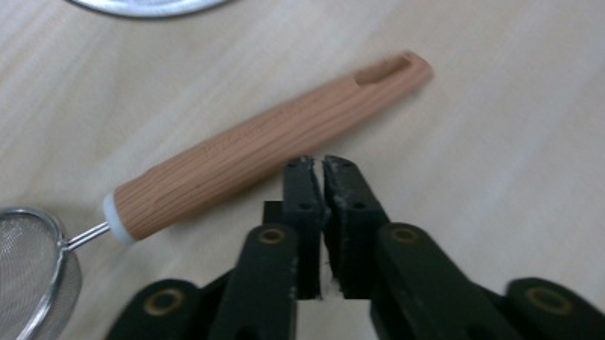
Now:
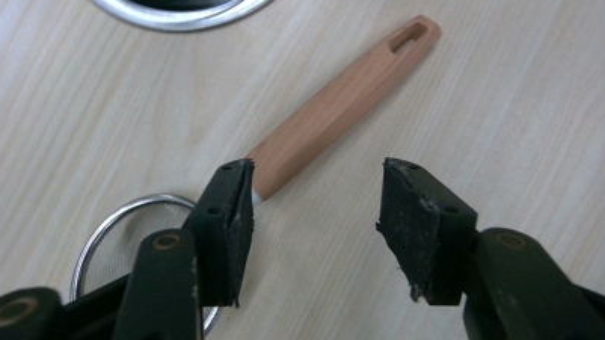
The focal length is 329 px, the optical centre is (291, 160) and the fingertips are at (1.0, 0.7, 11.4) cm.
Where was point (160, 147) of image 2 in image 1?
[55, 152]
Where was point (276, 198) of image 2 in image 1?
[174, 231]
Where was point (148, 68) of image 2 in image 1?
[63, 52]
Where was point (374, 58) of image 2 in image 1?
[332, 86]
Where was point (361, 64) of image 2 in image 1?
[315, 92]
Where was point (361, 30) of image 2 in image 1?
[337, 59]
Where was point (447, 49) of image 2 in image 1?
[439, 100]
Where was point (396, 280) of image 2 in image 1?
out of view
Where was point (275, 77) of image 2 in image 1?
[217, 96]
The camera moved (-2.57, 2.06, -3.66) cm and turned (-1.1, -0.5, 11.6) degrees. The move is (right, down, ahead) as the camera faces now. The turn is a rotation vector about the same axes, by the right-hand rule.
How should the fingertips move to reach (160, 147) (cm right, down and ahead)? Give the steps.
Match in image 1: (55, 152)
Lens distortion: small
With the camera's turn undone = (55, 152) rotated by (1.1, 0.5, -11.6) degrees = (62, 193)
Disparity in x = 62 - 160 = -98 px
Pixels from centre = 62 - 291 = -229 px
Depth = (focal length * move right - pixels from centre * move ahead) / disparity = (329 * (-2.57) - (-229) * (-3.66)) / (-98) = (-845.53 - 838.14) / (-98) = -1683.67 / (-98) = 17.2 cm
Right of the camera = (x - centre x) * depth / focal length = (160 - 291) * 17.2 / 329 = -6.8 cm
Down from the camera = (y - centre y) * depth / focal length = (147 - 160) * 17.2 / 329 = -0.7 cm
From the fingertips = (right, down, depth) - fingertips = (-6.8, -0.7, 17.2) - (1.0, 0.7, 11.4) = (-7.8, -1.4, 5.8) cm
If I closed now, would that point be between the fingertips? no
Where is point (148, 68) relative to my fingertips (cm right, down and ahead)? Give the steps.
Match in image 1: (63, 52)
Lens distortion: small
With the camera's turn undone = (63, 52) rotated by (1.1, 0.5, -11.6) degrees = (48, 94)
Disparity in x = 48 - 148 = -100 px
Pixels from centre = 48 - 291 = -243 px
Depth = (focal length * move right - pixels from centre * move ahead) / disparity = (329 * (-2.57) - (-243) * (-3.66)) / (-100) = (-845.53 - 889.38) / (-100) = -1734.91 / (-100) = 17.3 cm
Right of the camera = (x - centre x) * depth / focal length = (148 - 291) * 17.3 / 329 = -7.5 cm
Down from the camera = (y - centre y) * depth / focal length = (68 - 160) * 17.3 / 329 = -4.8 cm
From the fingertips = (right, down, depth) - fingertips = (-7.5, -4.8, 17.3) - (1.0, 0.7, 11.4) = (-8.5, -5.5, 5.9) cm
If I closed now, would that point be between the fingertips? no
